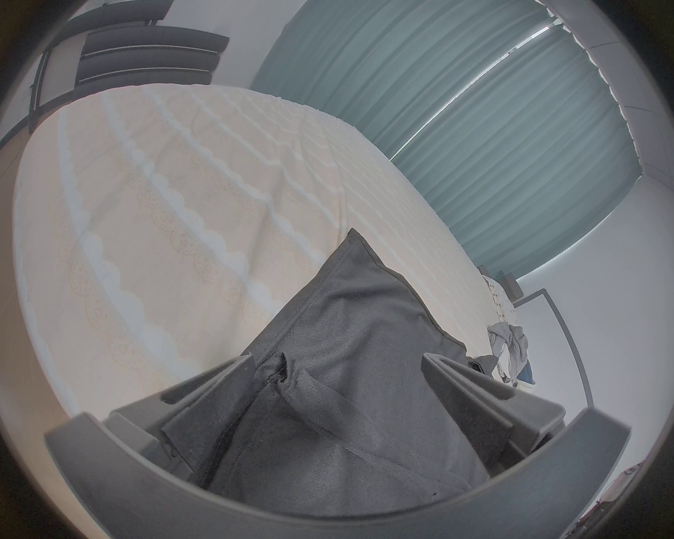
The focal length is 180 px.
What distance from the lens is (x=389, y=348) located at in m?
0.184

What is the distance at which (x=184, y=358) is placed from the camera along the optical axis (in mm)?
82

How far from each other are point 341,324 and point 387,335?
63 mm

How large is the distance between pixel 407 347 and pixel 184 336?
0.218 meters

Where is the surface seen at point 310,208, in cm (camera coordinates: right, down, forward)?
(-3.4, -8.0, 22.8)

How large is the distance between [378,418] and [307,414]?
7.4cm

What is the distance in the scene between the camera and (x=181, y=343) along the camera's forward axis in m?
0.084

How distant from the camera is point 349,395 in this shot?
131mm

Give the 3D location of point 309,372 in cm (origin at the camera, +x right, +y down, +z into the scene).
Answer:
(-2.0, 7.6, 12.3)

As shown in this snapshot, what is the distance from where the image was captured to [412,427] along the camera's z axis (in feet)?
0.482

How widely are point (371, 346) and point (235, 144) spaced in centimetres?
31.3

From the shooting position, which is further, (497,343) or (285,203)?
(497,343)

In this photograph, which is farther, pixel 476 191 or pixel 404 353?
pixel 476 191

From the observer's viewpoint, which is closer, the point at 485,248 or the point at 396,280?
the point at 396,280

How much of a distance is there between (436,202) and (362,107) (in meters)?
1.049

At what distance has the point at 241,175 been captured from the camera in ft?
0.602

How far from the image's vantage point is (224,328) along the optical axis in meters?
0.106

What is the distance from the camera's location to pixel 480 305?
2.108 ft

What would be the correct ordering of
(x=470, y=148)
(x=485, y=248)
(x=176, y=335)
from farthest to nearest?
(x=485, y=248) → (x=470, y=148) → (x=176, y=335)

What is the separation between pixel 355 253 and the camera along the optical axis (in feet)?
0.752

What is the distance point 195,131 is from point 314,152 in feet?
0.794

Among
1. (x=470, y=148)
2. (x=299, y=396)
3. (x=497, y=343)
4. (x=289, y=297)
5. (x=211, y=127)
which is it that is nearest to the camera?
(x=299, y=396)

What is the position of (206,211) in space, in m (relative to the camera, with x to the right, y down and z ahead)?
(-0.114, -0.052, 0.135)
